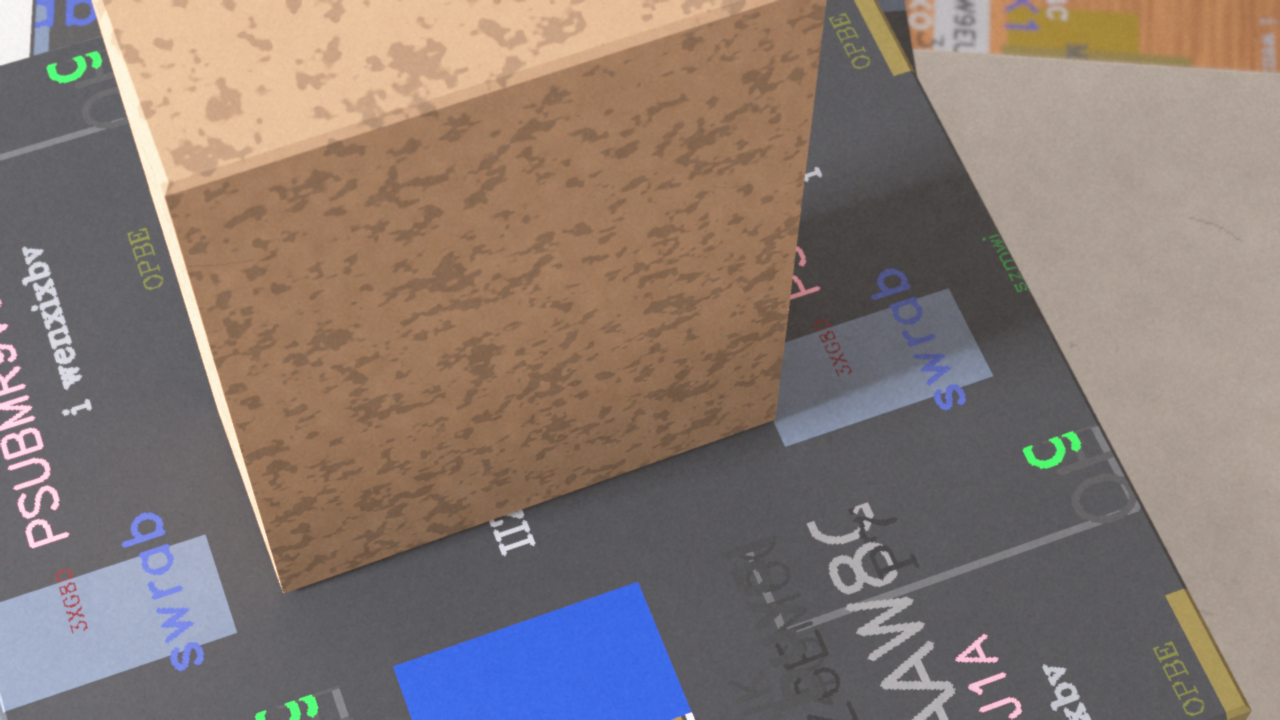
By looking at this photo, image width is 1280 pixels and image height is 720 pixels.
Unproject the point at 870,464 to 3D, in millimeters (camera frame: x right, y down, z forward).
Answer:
(31, 14, 324)

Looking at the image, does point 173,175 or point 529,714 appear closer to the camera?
point 173,175

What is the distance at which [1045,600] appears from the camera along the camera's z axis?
31.5 centimetres

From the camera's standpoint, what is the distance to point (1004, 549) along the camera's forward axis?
0.318m

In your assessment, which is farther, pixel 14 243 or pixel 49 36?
pixel 49 36

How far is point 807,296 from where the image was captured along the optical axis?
33.6 cm

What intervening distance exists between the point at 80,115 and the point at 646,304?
0.352 ft

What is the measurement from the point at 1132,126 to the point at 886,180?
0.325 ft

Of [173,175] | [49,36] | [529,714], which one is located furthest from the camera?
[49,36]

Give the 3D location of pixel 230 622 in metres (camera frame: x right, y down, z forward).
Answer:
(-0.052, 0.034, 0.312)

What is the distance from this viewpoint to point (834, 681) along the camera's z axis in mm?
309

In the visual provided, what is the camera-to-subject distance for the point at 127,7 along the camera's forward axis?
241 millimetres

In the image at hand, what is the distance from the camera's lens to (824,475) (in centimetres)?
32.3

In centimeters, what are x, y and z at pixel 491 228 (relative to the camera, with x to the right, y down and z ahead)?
(-1.6, -1.4, 25.8)

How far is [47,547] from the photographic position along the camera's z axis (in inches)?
12.49

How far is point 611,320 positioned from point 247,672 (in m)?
0.068

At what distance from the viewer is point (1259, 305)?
41.1cm

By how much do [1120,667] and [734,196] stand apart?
85mm

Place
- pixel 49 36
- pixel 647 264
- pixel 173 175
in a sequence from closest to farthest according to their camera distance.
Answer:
pixel 173 175, pixel 647 264, pixel 49 36

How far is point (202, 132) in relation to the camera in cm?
23.4

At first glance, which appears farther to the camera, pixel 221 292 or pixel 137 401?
pixel 137 401
